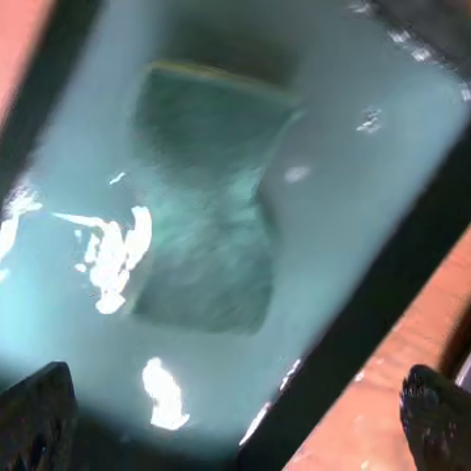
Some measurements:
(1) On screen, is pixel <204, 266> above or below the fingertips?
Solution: above
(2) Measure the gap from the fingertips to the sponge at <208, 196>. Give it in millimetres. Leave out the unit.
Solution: 101
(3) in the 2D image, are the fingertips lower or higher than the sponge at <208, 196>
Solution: lower
